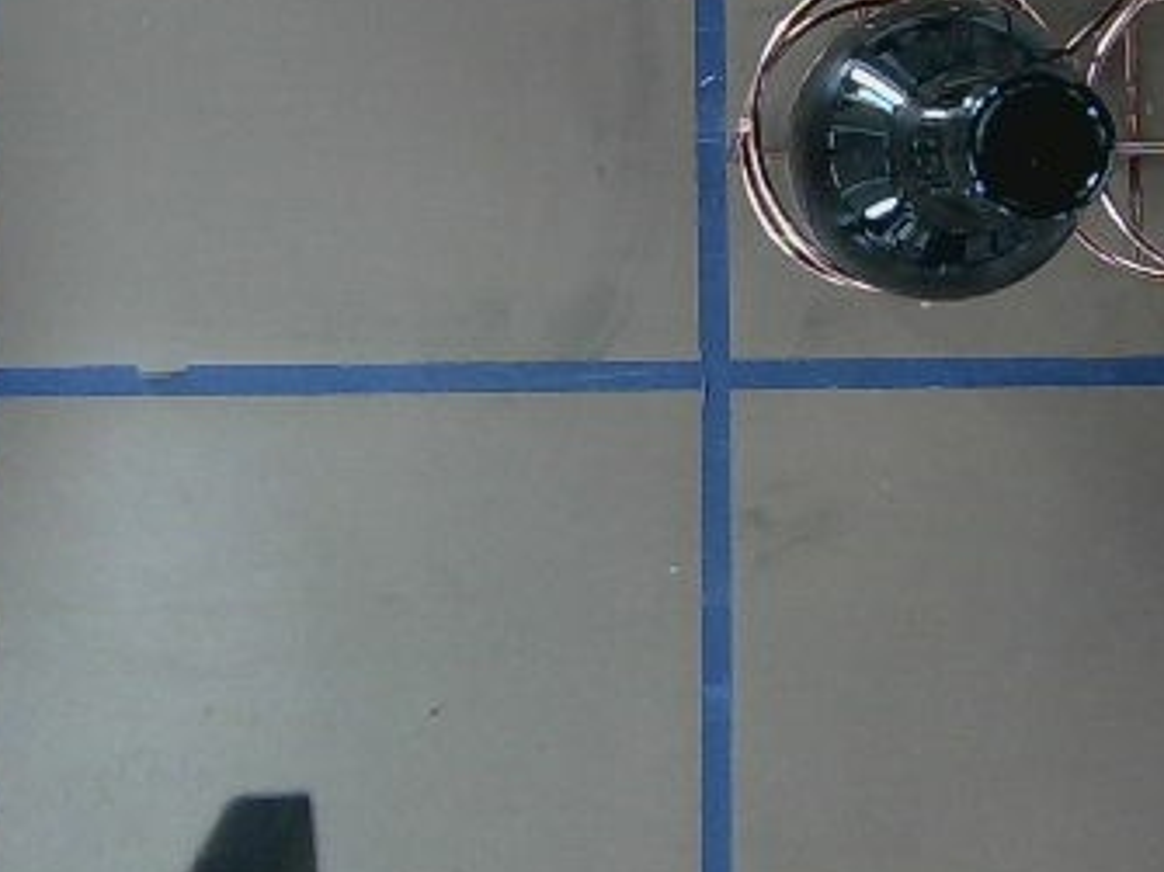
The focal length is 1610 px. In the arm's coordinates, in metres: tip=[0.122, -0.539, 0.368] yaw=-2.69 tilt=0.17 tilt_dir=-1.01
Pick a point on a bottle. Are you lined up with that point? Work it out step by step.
Bottle: at (943, 147)
Going straight down, the gripper lands at: (743, 484)
Gap right in the picture ≈ 0.036 m
Gap up in the picture ≈ 0.084 m
Picture right, in the arm's axes = (cos(yaw), sin(yaw)) = (cos(-2.69), sin(-2.69)) = (-0.900, -0.436)
Picture up, in the arm's axes = (-sin(yaw), cos(yaw)) = (0.436, -0.900)
Move = gap right × picture right + gap up × picture up = 0.036 × (-0.900, -0.436) + 0.084 × (0.436, -0.900) = (0.004, -0.091) m
New position = tip + move = (0.122, -0.539) + (0.004, -0.091) = (0.126, -0.630) m
Distance to move = √(0.004² + (-0.091)²) = 0.091 m
Lined up (within 0.02 m)? 0.091 ≥ 0.02, so no
